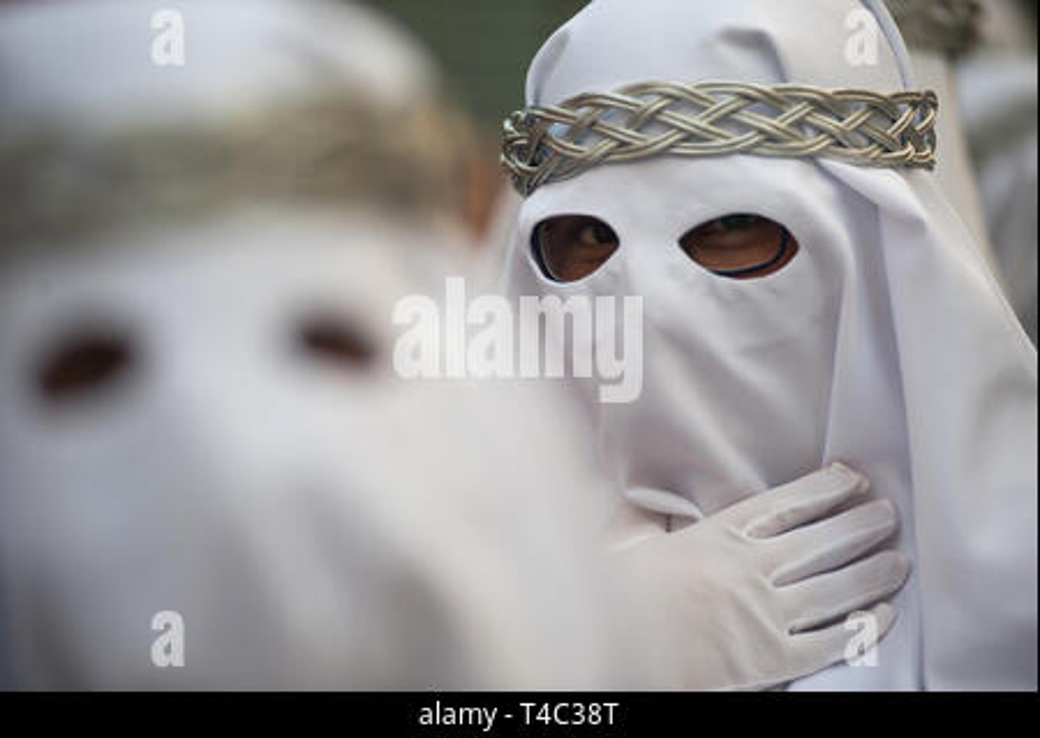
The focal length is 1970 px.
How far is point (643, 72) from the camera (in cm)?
89.8
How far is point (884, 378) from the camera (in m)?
0.875
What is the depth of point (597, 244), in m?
0.931
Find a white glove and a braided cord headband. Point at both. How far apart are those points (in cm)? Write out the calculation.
White glove: pixel (766, 584), depth ≈ 88.2 cm
Braided cord headband: pixel (719, 128), depth ≈ 88.2 cm
Gap in the image plane ≈ 20.5 cm
Depth gap = 88.2 - 88.2 = 0.0 cm
Straight-line distance = √(gap in the image plane² + depth gap²) = √(20.5² + 0.0²) = 20.5 cm
